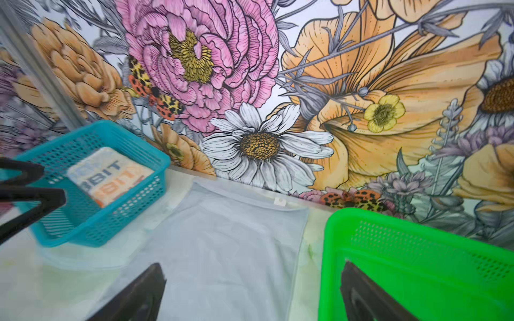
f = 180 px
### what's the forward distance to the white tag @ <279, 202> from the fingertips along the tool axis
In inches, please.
13.2

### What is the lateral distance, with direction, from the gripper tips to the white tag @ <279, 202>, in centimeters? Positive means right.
7.9

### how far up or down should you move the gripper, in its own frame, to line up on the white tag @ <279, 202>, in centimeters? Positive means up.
-20.6

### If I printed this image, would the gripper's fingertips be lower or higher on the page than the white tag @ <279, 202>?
lower

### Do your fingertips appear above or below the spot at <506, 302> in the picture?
above

